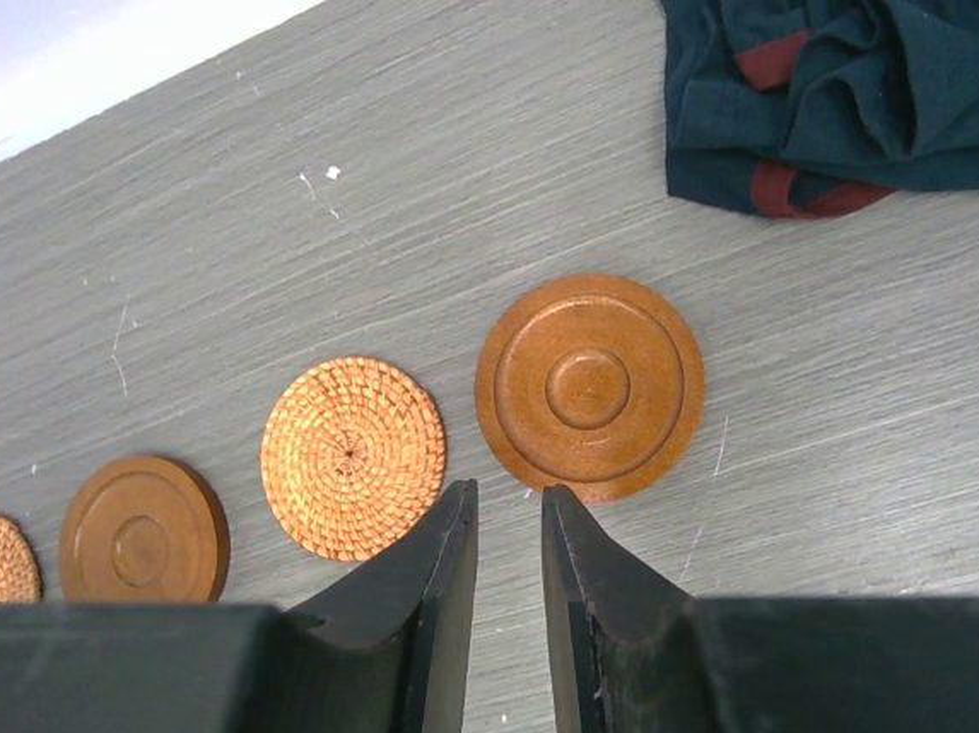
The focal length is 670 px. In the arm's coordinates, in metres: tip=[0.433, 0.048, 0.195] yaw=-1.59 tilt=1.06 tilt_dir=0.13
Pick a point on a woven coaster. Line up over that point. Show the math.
Woven coaster: pixel (7, 564)
Going straight down, the gripper lands at: (610, 513)
Error right in the picture ≈ -0.364 m
Error up in the picture ≈ -0.028 m
Picture right, in the arm's axes = (cos(yaw), sin(yaw)) = (cos(-1.59), sin(-1.59)) = (-0.019, -1.000)
Picture up, in the arm's axes = (-sin(yaw), cos(yaw)) = (1.000, -0.019)
Move = error right * picture right + error up * picture up = -0.364 * (-0.019, -1.000) + (-0.028) * (1.000, -0.019) = (-0.021, 0.365) m
New position = tip + move = (0.433, 0.048) + (-0.021, 0.365) = (0.412, 0.413) m
Length of the move = sqrt((-0.021)^2 + 0.365^2) = 0.366 m
Lined up before the move (within 0.02 m)? 0.366 >= 0.02, so no
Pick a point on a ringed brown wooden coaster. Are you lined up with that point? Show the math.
Ringed brown wooden coaster: pixel (144, 537)
Going straight down, the gripper lands at: (610, 513)
Error right in the picture ≈ -0.263 m
Error up in the picture ≈ -0.011 m
Picture right, in the arm's axes = (cos(yaw), sin(yaw)) = (cos(-1.59), sin(-1.59)) = (-0.019, -1.000)
Picture up, in the arm's axes = (-sin(yaw), cos(yaw)) = (1.000, -0.019)
Move = error right * picture right + error up * picture up = -0.263 * (-0.019, -1.000) + (-0.011) * (1.000, -0.019) = (-0.006, 0.263) m
New position = tip + move = (0.433, 0.048) + (-0.006, 0.263) = (0.427, 0.311) m
Length of the move = sqrt((-0.006)^2 + 0.263^2) = 0.263 m
Lined up (within 0.02 m)? 0.263 >= 0.02, so no
